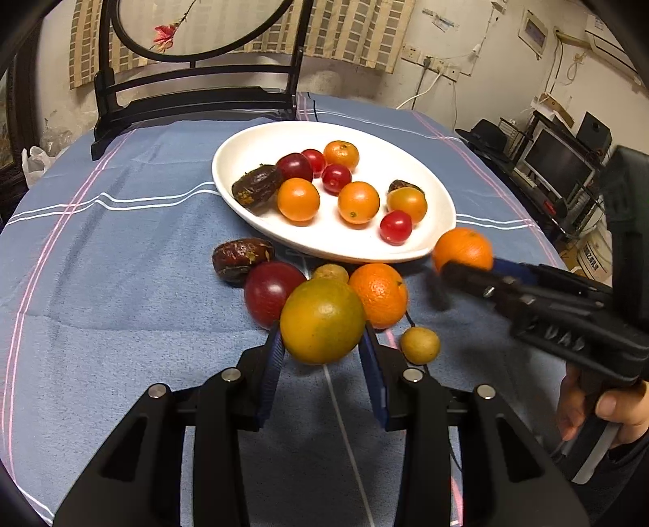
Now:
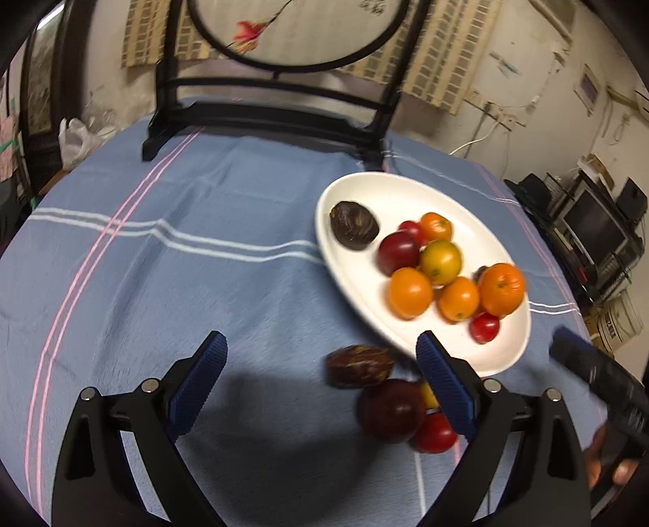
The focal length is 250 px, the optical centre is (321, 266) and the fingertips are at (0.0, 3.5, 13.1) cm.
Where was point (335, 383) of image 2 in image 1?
[220, 275]
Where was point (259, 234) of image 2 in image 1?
[178, 186]
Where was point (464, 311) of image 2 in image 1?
[358, 210]
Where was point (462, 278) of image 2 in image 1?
[357, 182]
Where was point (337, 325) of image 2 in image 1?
[232, 236]
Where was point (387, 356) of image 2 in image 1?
[258, 242]
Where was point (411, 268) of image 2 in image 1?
[297, 179]
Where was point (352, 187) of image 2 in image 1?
[256, 136]
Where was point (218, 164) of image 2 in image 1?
[151, 146]
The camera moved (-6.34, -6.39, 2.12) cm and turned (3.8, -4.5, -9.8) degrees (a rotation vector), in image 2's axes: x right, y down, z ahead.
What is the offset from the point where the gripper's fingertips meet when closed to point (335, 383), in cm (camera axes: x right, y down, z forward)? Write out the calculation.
In image 1: (220, 275)
Lens distortion: too large to triangulate
Depth by eye ≈ 13.9 cm
Right of the camera ≈ 0.9 cm
Down from the camera ≈ 7.0 cm
Offset = (right, down, depth) - fingertips = (0.9, 7.0, 13.9) - (0.0, 3.5, 13.1) = (0.9, 3.5, 0.8) cm
Between the fingers? no
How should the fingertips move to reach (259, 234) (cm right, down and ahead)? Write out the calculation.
In image 1: (178, 186)
Lens distortion: too large to triangulate
Depth by eye ≈ 22.1 cm
Right of the camera ≈ -5.6 cm
Down from the camera ≈ -3.0 cm
Offset = (right, down, depth) - fingertips = (-5.6, -3.0, 22.1) - (0.0, 3.5, 13.1) = (-5.6, -6.5, 9.0) cm
Between the fingers? no
